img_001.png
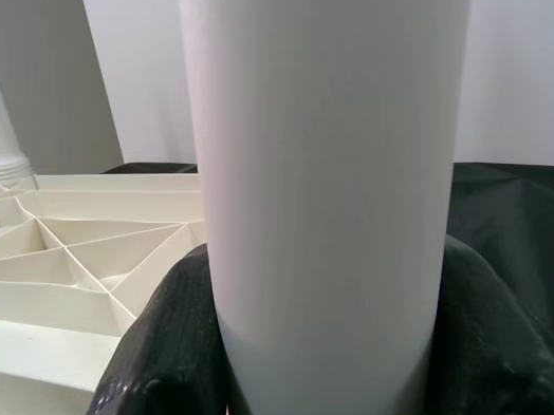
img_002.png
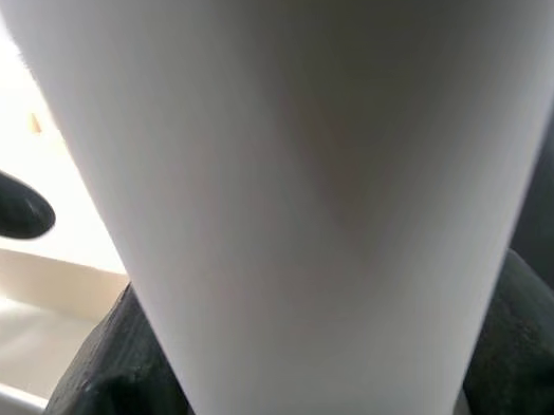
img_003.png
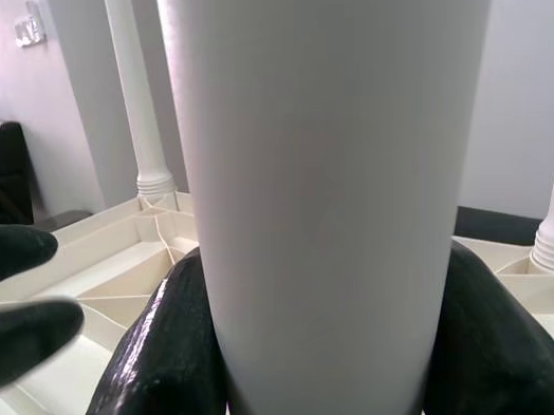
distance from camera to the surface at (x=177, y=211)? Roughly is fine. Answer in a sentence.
The camera sees the surface at (x=177, y=211) at a depth of 52 cm.
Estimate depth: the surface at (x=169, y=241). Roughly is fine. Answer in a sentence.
From the lens, the surface at (x=169, y=241) is about 51 cm away.
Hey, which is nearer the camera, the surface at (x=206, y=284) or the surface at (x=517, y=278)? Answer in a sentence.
Of the two, the surface at (x=206, y=284) and the surface at (x=517, y=278), the one nearest the camera is the surface at (x=206, y=284).
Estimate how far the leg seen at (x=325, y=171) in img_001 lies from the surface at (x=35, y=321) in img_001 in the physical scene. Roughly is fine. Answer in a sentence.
Measured in 3D, the distance from the surface at (x=35, y=321) in img_001 to the leg seen at (x=325, y=171) in img_001 is 29 cm.
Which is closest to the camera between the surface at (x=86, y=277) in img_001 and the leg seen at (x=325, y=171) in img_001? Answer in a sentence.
Looking at the surface at (x=86, y=277) in img_001 and the leg seen at (x=325, y=171) in img_001, what sits nearer the lens is the leg seen at (x=325, y=171) in img_001.
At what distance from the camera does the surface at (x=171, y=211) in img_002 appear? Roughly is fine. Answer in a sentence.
The surface at (x=171, y=211) in img_002 lies at roughly 5 cm from the camera.
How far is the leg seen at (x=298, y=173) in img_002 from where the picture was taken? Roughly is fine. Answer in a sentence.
The z-distance from the camera to the leg seen at (x=298, y=173) in img_002 is 5 cm.
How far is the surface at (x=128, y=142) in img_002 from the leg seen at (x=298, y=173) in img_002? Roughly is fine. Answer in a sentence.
The segment joining the surface at (x=128, y=142) in img_002 and the leg seen at (x=298, y=173) in img_002 has a length of 2 cm.
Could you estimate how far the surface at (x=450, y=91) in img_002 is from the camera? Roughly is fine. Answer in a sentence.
By my estimate, the surface at (x=450, y=91) in img_002 is 4 cm from the camera.
